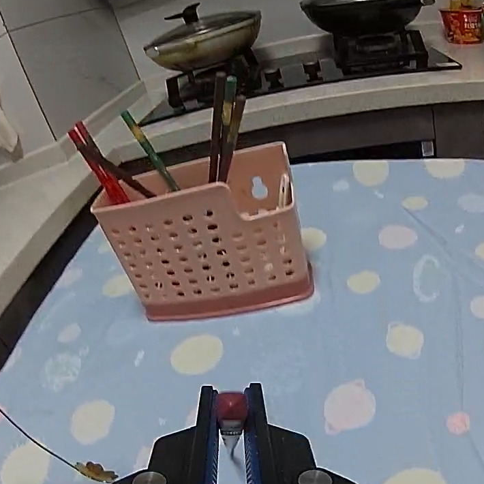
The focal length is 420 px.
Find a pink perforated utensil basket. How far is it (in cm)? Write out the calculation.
Location: (204, 248)
Opposite edges: (117, 256), (298, 219)
Size in pixels = √((298 − 117)² + (256 − 219)²) = 185 px
Real size ≈ 18.0 cm
Depth = focal length × real size ÷ size in pixels = 420 × 18.0 ÷ 185 = 40.9 cm
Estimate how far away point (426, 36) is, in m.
1.016
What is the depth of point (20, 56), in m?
0.750
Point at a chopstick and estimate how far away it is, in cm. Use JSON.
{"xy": [136, 131], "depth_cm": 39.0}
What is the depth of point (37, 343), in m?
0.484
